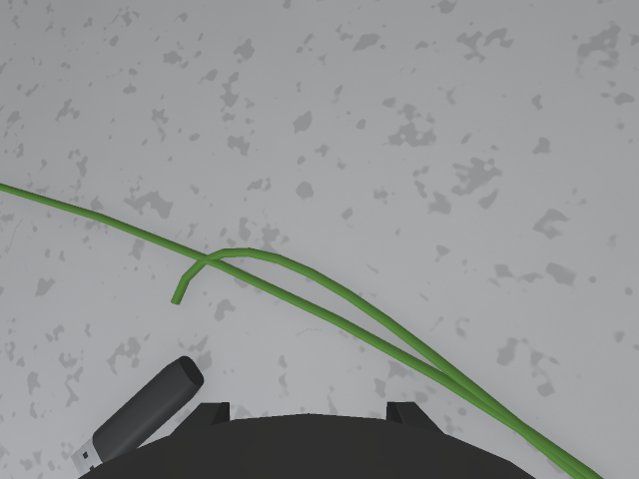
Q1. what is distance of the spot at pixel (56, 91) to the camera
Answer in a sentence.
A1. Its depth is about 15.9 cm.

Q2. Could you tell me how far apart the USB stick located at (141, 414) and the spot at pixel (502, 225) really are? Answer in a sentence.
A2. I'd say 13.2 cm.

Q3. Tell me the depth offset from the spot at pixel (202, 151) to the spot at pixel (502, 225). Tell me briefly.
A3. Roughly -3.0 cm.

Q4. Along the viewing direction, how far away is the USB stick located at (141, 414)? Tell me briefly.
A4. About 11.2 cm from the camera.

